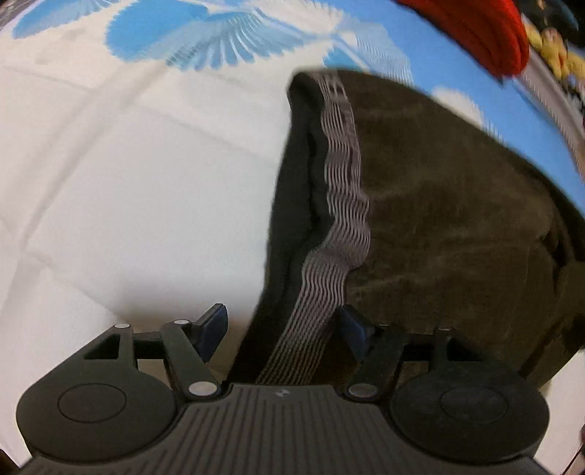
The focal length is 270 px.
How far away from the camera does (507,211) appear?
0.805 ft

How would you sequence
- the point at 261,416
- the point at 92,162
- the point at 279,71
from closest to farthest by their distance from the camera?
the point at 261,416 < the point at 92,162 < the point at 279,71

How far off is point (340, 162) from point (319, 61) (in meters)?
0.140

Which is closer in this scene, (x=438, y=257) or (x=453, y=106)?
(x=438, y=257)

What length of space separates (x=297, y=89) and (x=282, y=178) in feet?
0.315

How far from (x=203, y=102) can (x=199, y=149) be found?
1.86 inches

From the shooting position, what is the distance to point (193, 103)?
0.191 meters

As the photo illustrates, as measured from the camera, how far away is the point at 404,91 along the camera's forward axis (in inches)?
10.10

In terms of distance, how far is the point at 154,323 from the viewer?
5.91 inches

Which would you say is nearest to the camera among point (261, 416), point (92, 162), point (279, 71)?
point (261, 416)

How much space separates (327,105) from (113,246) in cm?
19.7

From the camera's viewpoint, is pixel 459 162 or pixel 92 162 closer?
pixel 92 162

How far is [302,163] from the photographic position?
0.654ft

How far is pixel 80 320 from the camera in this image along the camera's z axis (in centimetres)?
13.6

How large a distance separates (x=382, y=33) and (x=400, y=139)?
9.40 inches

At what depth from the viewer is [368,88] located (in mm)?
236

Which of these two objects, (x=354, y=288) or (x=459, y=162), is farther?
(x=459, y=162)

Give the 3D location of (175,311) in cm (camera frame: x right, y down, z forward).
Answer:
(-6.8, 4.1, 15.5)

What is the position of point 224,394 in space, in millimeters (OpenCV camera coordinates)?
(-15, 38, 60)

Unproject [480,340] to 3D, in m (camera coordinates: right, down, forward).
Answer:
(0.175, 0.086, 0.191)

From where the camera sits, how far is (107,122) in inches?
6.61

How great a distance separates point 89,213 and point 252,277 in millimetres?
123

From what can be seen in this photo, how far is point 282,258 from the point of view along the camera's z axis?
6.94 inches
